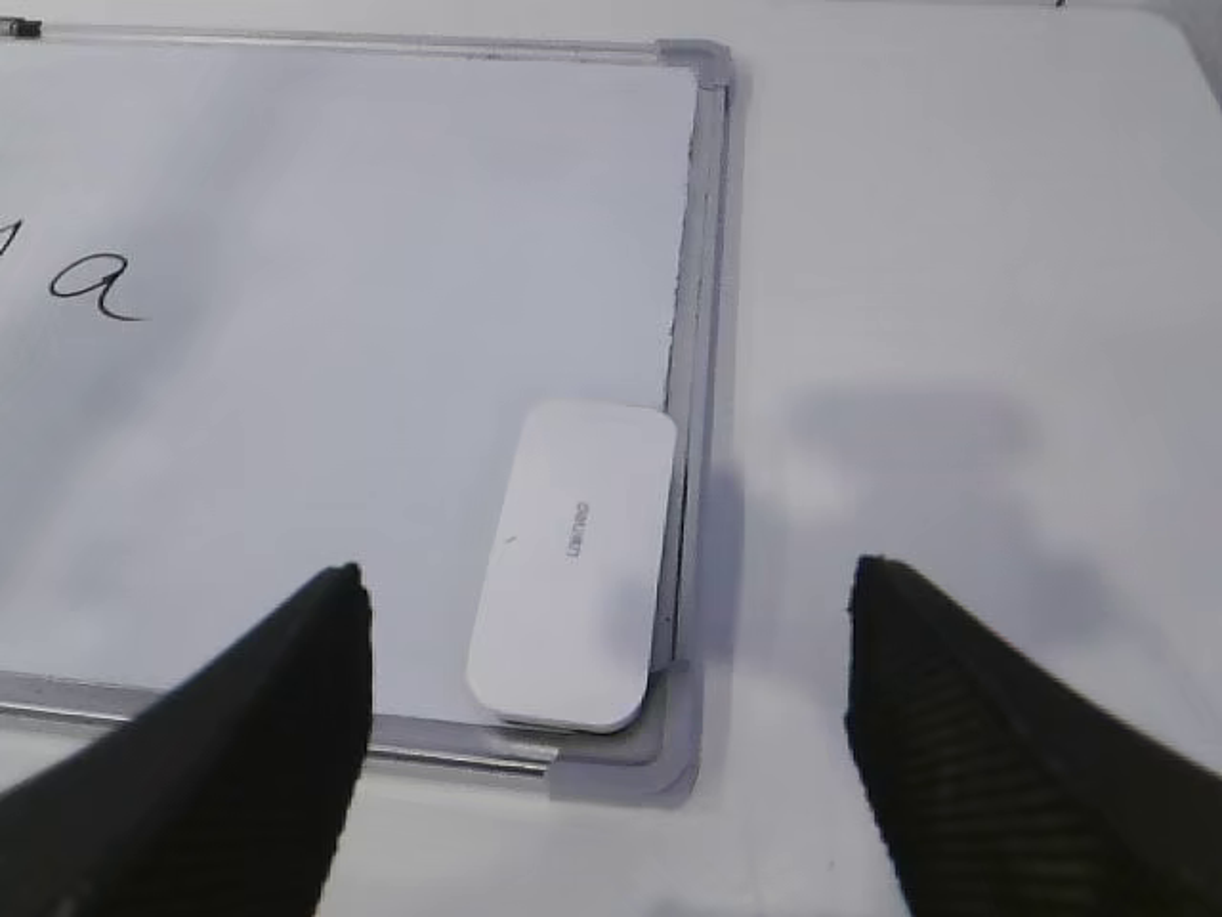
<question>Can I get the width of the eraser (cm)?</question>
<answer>6.1 cm</answer>
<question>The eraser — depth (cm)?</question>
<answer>33.2 cm</answer>
